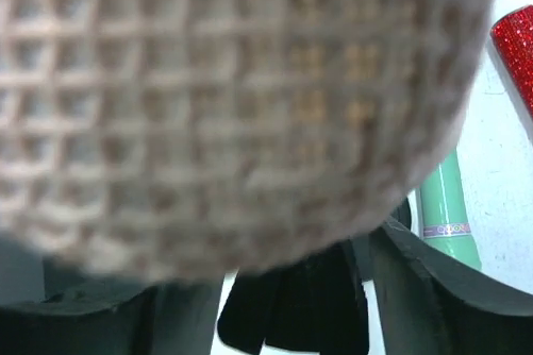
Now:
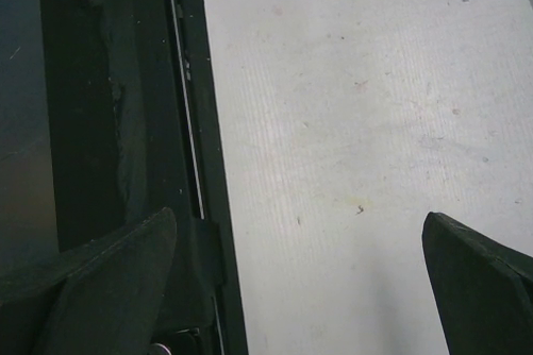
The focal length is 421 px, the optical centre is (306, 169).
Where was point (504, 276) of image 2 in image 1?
on the gripper
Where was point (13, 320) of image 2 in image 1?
on the gripper
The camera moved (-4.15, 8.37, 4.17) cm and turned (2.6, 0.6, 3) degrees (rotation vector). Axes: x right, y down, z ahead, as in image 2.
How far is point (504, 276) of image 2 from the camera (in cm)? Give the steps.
Same point in image 1: it moves with the camera, so can't triangulate
Estimated depth: about 8.9 cm
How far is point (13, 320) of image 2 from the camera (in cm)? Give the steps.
Same point in image 1: it moves with the camera, so can't triangulate
Estimated depth: about 6.7 cm
